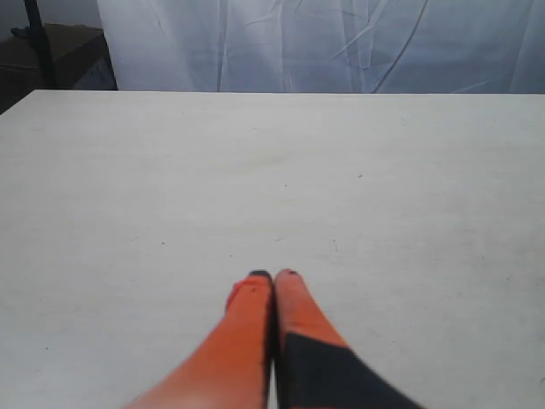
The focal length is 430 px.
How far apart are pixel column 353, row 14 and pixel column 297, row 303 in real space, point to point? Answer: about 72.9 cm
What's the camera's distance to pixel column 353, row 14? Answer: about 72.8 cm
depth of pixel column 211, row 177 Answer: about 48.3 cm
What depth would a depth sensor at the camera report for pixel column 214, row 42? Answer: about 76.2 cm
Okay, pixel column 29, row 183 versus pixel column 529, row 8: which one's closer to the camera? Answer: pixel column 29, row 183
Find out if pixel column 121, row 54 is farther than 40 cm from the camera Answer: yes
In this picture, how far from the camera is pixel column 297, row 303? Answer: about 9.8 cm
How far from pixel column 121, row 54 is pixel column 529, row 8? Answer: about 69.6 cm
